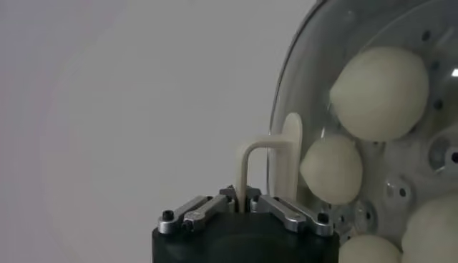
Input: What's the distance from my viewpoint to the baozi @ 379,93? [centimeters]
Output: 18.4
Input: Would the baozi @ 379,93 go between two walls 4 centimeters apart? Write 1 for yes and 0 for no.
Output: 0
